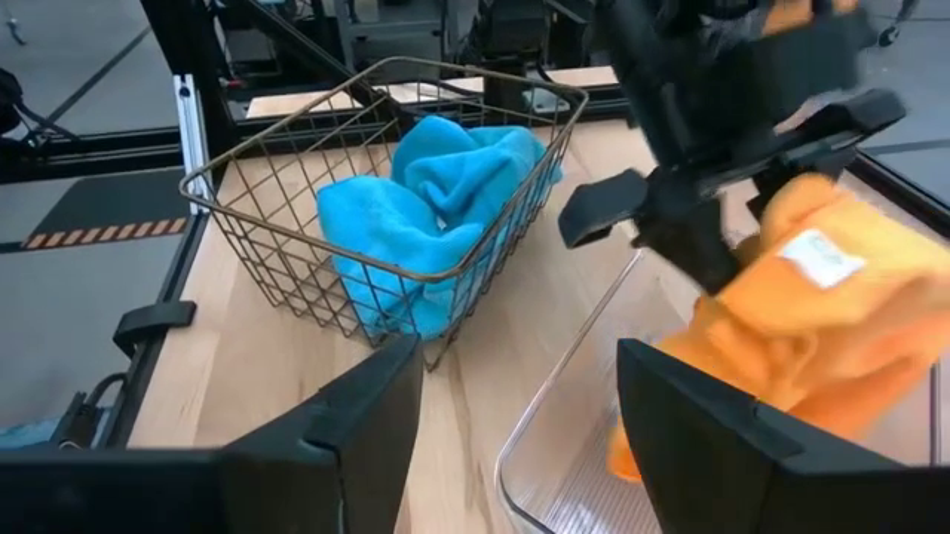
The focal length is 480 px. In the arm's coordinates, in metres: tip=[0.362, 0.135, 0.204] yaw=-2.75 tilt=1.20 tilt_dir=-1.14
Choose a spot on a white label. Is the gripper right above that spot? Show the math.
White label: pixel (823, 261)
Going straight down, the gripper lands: below the image
Error right in the image ≈ 0.125 m
Error up in the image ≈ 0.078 m
Image right, in the arm's axes = (cos(yaw), sin(yaw)) = (cos(-2.75), sin(-2.75)) = (-0.924, -0.382)
Image up, in the arm's axes = (-sin(yaw), cos(yaw)) = (0.382, -0.924)
Move = error right × image right + error up × image up = 0.125 × (-0.924, -0.382) + 0.078 × (0.382, -0.924) = (-0.086, -0.120) m
Target = tip + move = (0.362, 0.135) + (-0.086, -0.120) = (0.276, 0.015) m
Length of the move = √((-0.086)² + (-0.120)²) = 0.148 m
Lined up (within 0.02 m)? 0.148 ≥ 0.02, so no
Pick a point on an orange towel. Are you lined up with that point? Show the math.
Orange towel: pixel (842, 343)
Going straight down, the gripper lands: below the image
Error right in the image ≈ 0.133 m
Error up in the image ≈ 0.058 m
Image right, in the arm's axes = (cos(yaw), sin(yaw)) = (cos(-2.75), sin(-2.75)) = (-0.924, -0.382)
Image up, in the arm's axes = (-sin(yaw), cos(yaw)) = (0.382, -0.924)
Move = error right × image right + error up × image up = 0.133 × (-0.924, -0.382) + 0.058 × (0.382, -0.924) = (-0.101, -0.104) m
Target = tip + move = (0.362, 0.135) + (-0.101, -0.104) = (0.261, 0.031) m
Length of the move = √((-0.101)² + (-0.104)²) = 0.145 m
Lined up (within 0.02 m)? 0.145 ≥ 0.02, so no
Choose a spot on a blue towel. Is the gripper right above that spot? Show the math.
Blue towel: pixel (410, 220)
Going straight down, the gripper lands: below the image
Error right in the image ≈ -0.082 m
Error up in the image ≈ 0.262 m
Image right, in the arm's axes = (cos(yaw), sin(yaw)) = (cos(-2.75), sin(-2.75)) = (-0.924, -0.382)
Image up, in the arm's axes = (-sin(yaw), cos(yaw)) = (0.382, -0.924)
Move = error right × image right + error up × image up = -0.082 × (-0.924, -0.382) + 0.262 × (0.382, -0.924) = (0.176, -0.211) m
Target = tip + move = (0.362, 0.135) + (0.176, -0.211) = (0.538, -0.076) m
Length of the move = √(0.176² + (-0.211)²) = 0.275 m
Lined up (within 0.02 m)? 0.275 ≥ 0.02, so no
